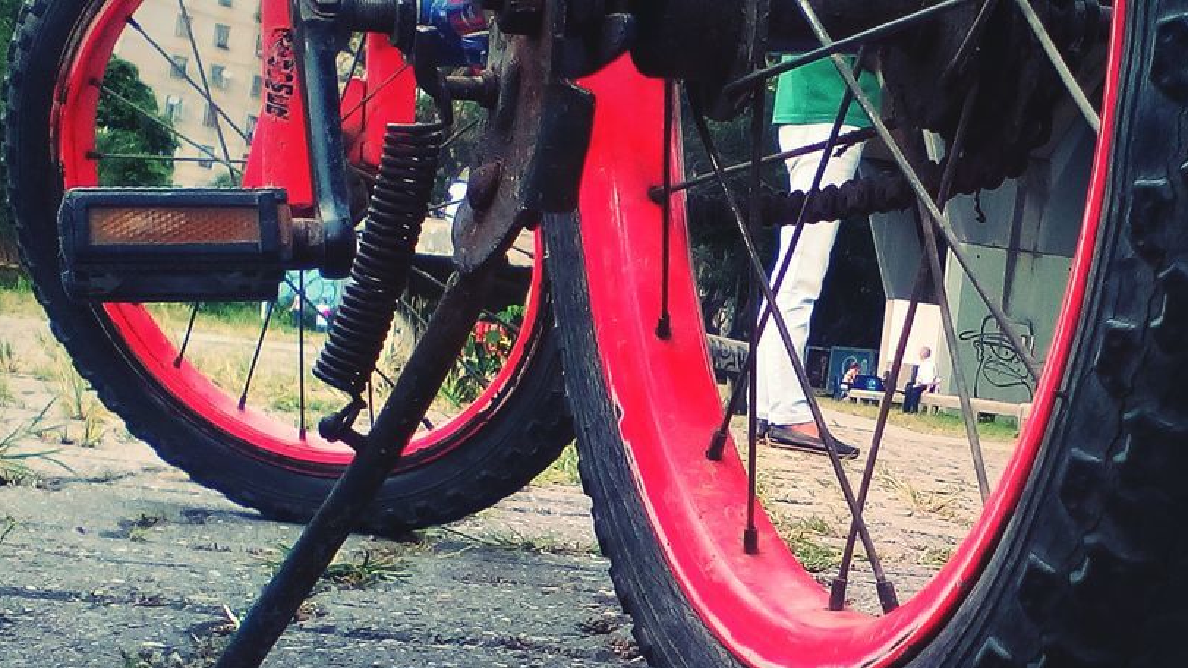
Which is at less depth: pixel (1055, 594) or the coil spring suspension seen at (381, 265)?
=> Pixel (1055, 594).
I want to know how far pixel (369, 299) is from the coil spring suspension seen at (381, 265). Answer in inches.
=> About 0.7 in.
Pick the nearer of pixel (69, 19) and pixel (369, 299).
=> Pixel (369, 299).
Find the depth of pixel (696, 531). Answer in inches.
=> About 40.7 in.
How far apart, point to point, are pixel (696, 531) and pixel (1055, 594) in inches?
=> About 8.3 in.
